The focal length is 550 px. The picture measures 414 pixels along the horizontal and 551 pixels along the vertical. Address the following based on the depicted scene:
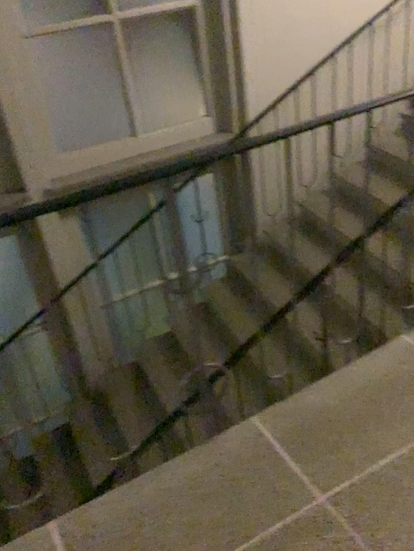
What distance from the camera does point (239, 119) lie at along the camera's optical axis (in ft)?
13.8

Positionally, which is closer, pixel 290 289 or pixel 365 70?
pixel 290 289

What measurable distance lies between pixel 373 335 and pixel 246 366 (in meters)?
0.93

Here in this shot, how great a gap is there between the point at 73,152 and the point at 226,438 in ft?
9.16

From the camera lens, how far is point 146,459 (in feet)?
12.2

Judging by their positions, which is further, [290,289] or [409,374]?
[290,289]

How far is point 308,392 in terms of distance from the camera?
1.90m

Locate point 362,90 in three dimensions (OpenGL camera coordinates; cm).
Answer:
(131, 155, -455)

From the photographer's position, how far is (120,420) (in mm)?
3939

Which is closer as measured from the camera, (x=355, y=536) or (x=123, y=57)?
(x=355, y=536)

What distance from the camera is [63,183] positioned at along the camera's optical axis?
3923 mm

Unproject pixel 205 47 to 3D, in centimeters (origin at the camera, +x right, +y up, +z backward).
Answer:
(-1, 170, -402)

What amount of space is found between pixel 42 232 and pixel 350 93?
272cm

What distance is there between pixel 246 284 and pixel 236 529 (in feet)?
8.96

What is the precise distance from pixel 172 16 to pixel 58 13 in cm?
81

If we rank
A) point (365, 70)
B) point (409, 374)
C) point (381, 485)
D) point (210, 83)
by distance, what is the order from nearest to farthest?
point (381, 485) → point (409, 374) → point (210, 83) → point (365, 70)

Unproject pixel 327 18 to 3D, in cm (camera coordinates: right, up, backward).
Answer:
(93, 200, -420)

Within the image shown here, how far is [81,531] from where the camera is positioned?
1560mm

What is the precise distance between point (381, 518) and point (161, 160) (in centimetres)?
305

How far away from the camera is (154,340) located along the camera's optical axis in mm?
4298

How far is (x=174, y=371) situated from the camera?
4.09m

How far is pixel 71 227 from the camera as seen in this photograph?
165 inches

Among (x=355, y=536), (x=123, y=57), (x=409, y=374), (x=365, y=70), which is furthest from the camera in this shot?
(x=365, y=70)
